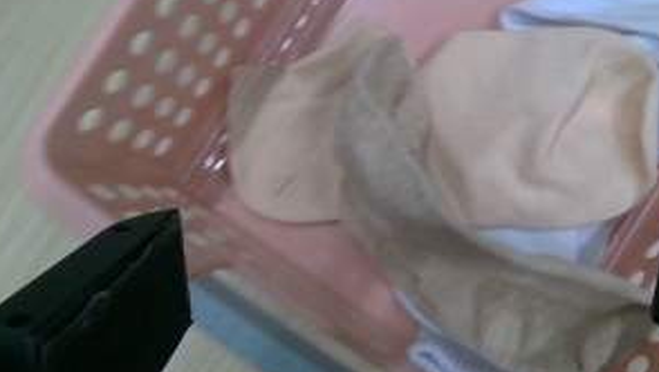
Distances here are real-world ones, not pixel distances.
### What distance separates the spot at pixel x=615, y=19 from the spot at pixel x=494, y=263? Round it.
11 cm

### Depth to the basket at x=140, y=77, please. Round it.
18 cm

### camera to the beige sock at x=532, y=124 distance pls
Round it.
19 cm

